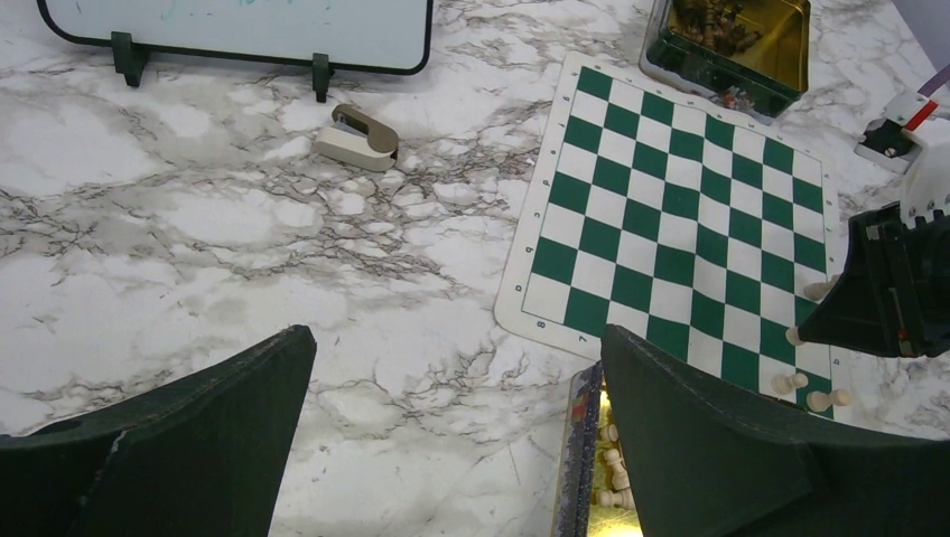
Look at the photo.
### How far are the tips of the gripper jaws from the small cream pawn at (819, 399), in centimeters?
The small cream pawn at (819, 399) is 41.4 centimeters away.

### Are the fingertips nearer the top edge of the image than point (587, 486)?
Yes.

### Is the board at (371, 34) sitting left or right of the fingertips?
Confirmed: left.

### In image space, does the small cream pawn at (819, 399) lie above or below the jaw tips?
The small cream pawn at (819, 399) appears below the jaw tips in the image.

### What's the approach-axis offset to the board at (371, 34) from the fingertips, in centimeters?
Roughly 34.6 centimeters.

